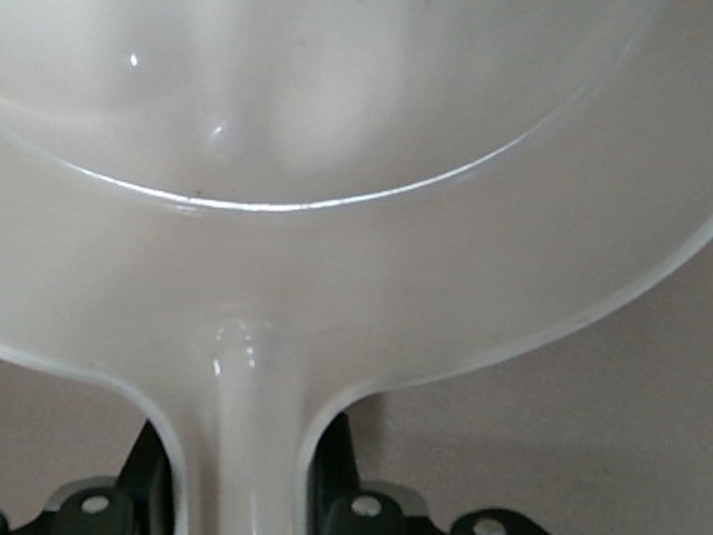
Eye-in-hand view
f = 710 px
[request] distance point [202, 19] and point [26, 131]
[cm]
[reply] approximately 5.3cm
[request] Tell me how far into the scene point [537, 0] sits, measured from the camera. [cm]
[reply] approximately 16.5cm
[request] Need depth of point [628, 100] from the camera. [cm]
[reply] approximately 16.3cm
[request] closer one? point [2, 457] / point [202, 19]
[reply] point [202, 19]
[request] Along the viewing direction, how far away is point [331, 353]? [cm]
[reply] approximately 15.2cm
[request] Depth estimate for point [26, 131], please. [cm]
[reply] approximately 16.8cm
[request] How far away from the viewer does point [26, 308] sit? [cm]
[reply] approximately 14.2cm
